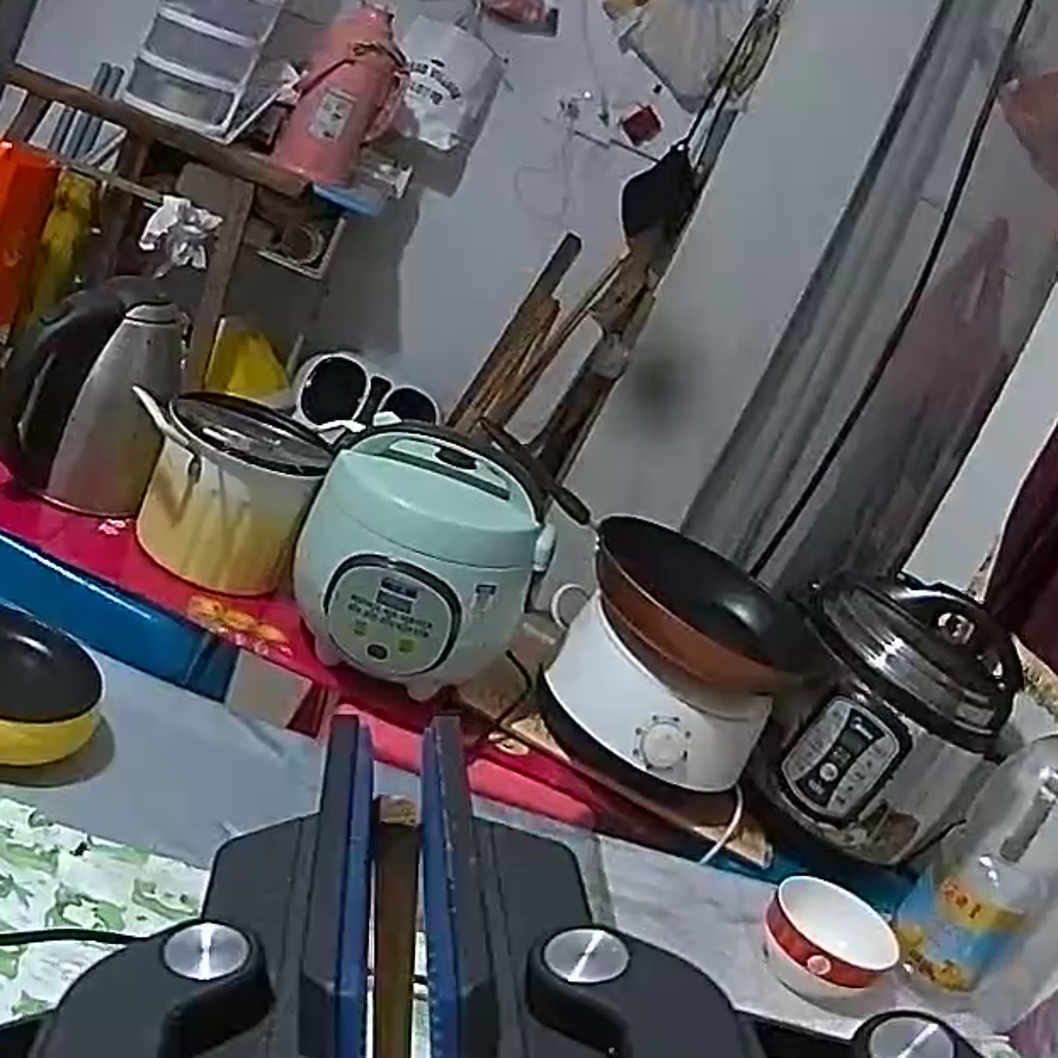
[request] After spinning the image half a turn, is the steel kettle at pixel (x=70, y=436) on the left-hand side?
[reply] no
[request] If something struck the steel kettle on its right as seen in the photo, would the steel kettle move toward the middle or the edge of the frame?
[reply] the edge
